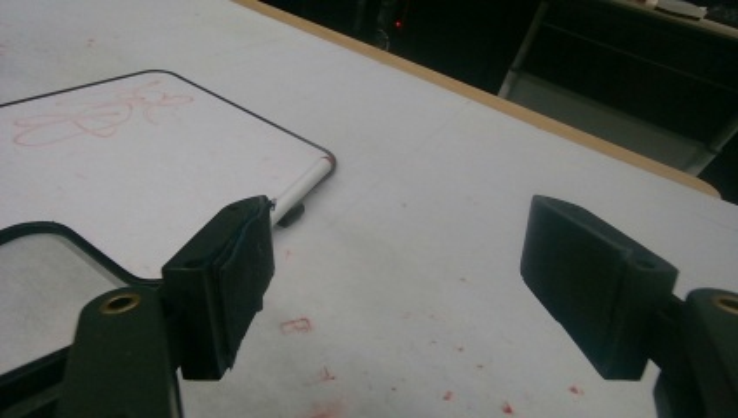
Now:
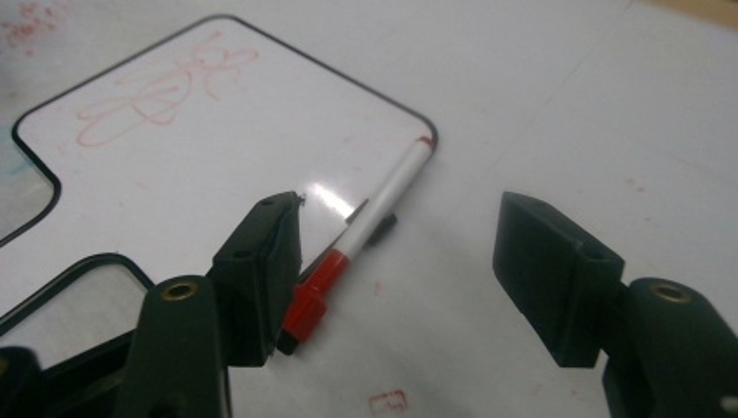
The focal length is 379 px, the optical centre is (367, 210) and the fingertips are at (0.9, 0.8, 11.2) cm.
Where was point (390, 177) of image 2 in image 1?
[299, 183]
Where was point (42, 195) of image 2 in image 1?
out of view
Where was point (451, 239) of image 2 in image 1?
[345, 225]
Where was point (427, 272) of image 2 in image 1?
[326, 245]
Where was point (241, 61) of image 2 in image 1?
[178, 102]
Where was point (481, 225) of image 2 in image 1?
[368, 220]
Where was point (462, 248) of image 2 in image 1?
[356, 233]
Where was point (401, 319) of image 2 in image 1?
[306, 274]
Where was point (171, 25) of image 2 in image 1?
[113, 71]
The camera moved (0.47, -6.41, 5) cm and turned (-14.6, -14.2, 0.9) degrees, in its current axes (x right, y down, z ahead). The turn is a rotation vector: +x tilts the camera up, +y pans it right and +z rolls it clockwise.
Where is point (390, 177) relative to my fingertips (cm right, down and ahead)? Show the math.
Same point in image 1: (299, 183)
Lens distortion: small
Without the rotation = (299, 183) rotated by (14.6, 14.2, -0.9) degrees = (392, 83)
Parallax in y = 83 - 177 = -94 px
Pixels from centre = 83 - 210 = -127 px
Depth = (focal length * move down - pixels from centre * move ahead) / parallax = (379 * (-6.41) - (-127) * 5) / (-94) = (-2429.39 - (-635)) / (-94) = -1794.39 / (-94) = 19.1 cm
Right of the camera = (x - centre x) * depth / focal length = (390 - 367) * 19.1 / 379 = 1.2 cm
Down from the camera = (y - centre y) * depth / focal length = (177 - 210) * 19.1 / 379 = -1.7 cm
Offset = (right, down, depth) - fingertips = (1.2, -1.7, 19.1) - (0.9, 0.8, 11.2) = (0.3, -2.5, 7.9) cm
Between the fingers? no
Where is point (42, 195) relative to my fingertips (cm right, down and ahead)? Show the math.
Same point in image 1: out of view, so can't triangulate
Estimated depth ≈ 19.3 cm
Right of the camera ≈ -16.7 cm
Down from the camera ≈ -0.7 cm
Offset = (right, down, depth) - fingertips = (-16.7, -0.7, 19.3) - (0.9, 0.8, 11.2) = (-17.6, -1.5, 8.1) cm
Between the fingers? no
